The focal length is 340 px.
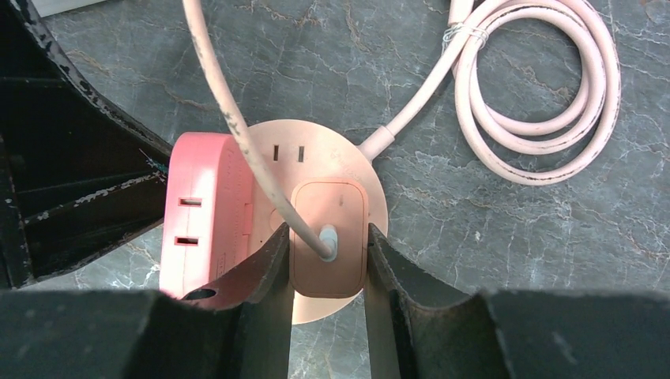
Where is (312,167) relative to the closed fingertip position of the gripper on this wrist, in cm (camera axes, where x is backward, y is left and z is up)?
(-1.5, 0.8, 2.8)

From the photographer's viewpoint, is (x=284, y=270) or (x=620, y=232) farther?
(x=620, y=232)

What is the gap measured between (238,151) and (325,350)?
13.2 cm

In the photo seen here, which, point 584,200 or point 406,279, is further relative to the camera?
point 584,200

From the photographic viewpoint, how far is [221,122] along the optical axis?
19.9cm

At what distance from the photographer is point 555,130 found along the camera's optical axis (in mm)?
187

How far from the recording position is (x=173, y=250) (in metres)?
0.11

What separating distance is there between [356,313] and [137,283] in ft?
0.43

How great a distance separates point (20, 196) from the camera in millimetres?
98

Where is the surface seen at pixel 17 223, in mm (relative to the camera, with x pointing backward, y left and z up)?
(-96, 90, -9)

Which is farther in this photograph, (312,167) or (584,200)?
(584,200)

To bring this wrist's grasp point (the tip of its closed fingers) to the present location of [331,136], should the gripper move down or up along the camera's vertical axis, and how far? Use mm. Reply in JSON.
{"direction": "up", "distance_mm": 43}

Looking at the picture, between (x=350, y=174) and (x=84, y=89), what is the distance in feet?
0.35

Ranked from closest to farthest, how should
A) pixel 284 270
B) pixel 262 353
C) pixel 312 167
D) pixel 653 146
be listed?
pixel 262 353, pixel 284 270, pixel 312 167, pixel 653 146

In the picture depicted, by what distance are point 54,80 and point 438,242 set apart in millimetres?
184

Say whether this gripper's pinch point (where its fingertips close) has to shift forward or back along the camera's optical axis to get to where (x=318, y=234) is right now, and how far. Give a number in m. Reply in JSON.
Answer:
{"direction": "back", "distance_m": 0.029}

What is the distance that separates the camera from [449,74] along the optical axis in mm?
197

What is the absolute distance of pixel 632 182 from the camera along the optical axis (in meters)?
0.20

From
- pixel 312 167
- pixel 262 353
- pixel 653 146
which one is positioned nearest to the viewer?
pixel 262 353

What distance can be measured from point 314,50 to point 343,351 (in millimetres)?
177

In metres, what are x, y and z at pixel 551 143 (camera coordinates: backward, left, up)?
(-0.186, -0.119, 0.026)

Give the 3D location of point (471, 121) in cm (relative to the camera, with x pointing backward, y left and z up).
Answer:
(-18.6, -7.5, 3.8)

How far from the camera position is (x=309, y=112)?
19.8 centimetres

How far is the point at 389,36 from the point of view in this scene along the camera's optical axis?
7.77 inches

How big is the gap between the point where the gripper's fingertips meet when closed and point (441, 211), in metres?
0.08

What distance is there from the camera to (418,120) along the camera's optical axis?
0.649 feet

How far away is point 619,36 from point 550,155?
79 millimetres
